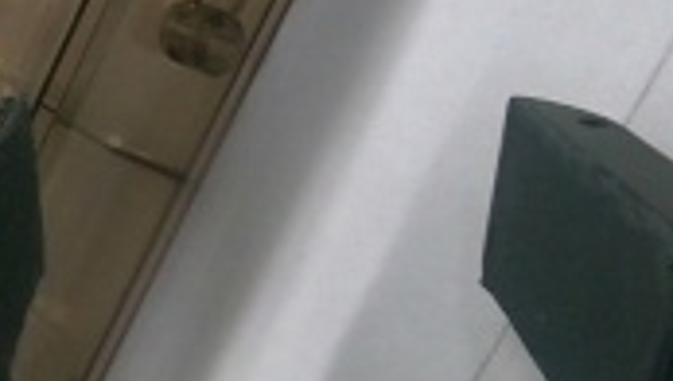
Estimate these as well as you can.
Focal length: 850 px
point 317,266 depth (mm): 137
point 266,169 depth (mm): 149
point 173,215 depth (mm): 151
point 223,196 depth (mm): 153
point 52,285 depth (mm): 140
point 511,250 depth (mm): 102
